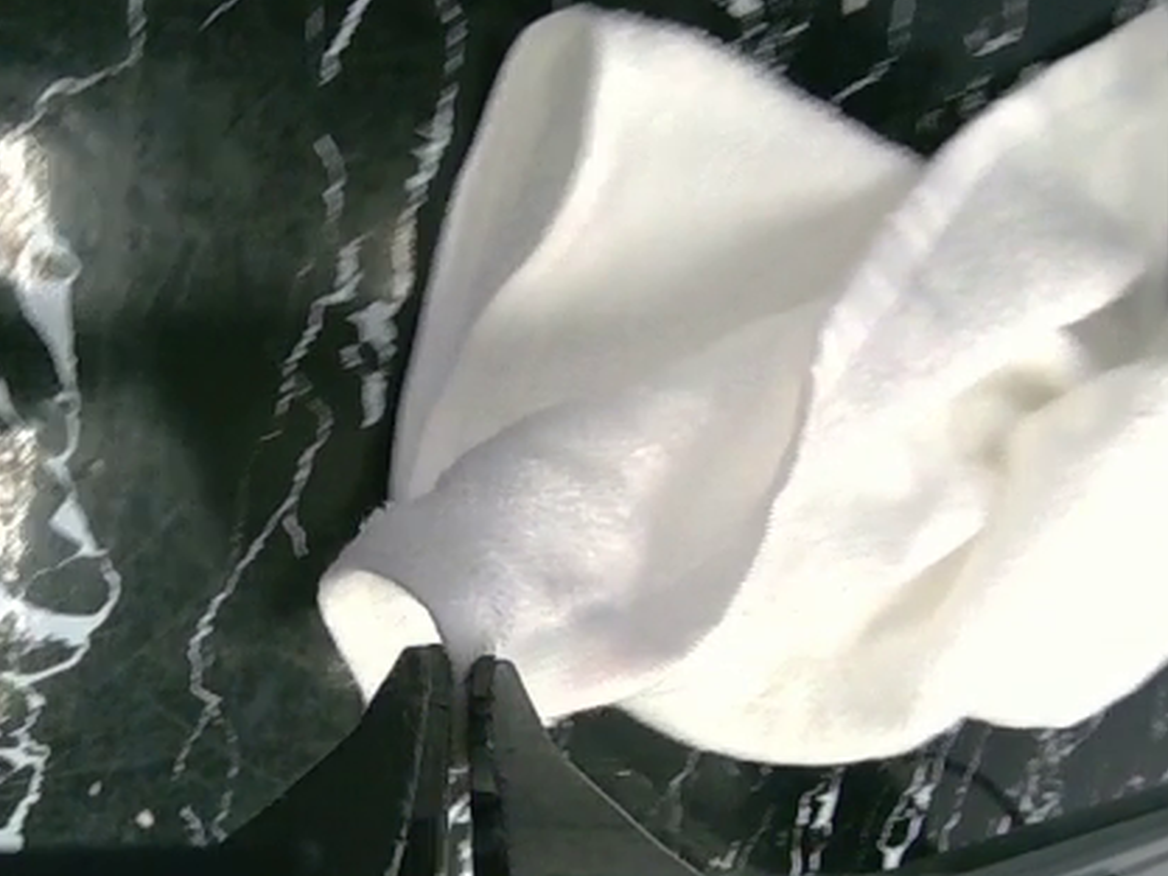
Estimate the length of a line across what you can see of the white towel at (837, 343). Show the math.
Actual size ≈ 17.6 cm
Edge pixels: (835, 113), (841, 760)
Apparent size = √((841 - 835)² + (760 - 113)²) = 647 px
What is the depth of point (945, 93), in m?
0.297
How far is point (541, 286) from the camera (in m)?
0.226
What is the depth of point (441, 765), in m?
0.105
